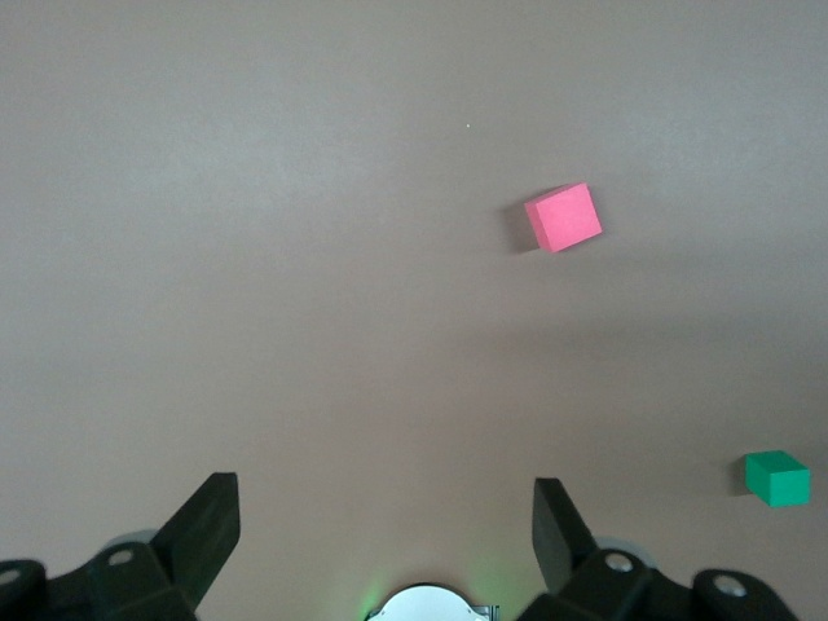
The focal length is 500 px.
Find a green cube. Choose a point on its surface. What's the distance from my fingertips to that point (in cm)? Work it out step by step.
Where the fingertips would meet: pixel (386, 505), depth ≈ 16.4 cm
Green cube: pixel (778, 478), depth ≈ 63.2 cm
Forward = object depth - fingertip depth = 63.2 - 16.4 = 46.8 cm
Right of the fingertips ≈ 46.9 cm
Down from the fingertips ≈ 14.4 cm
Distance = √(forward² + right² + down²) = √(46.8² + 46.9² + 14.4²) = 67.8 cm
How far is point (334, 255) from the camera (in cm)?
62.7
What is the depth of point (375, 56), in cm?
57.5
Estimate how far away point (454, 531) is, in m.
0.711
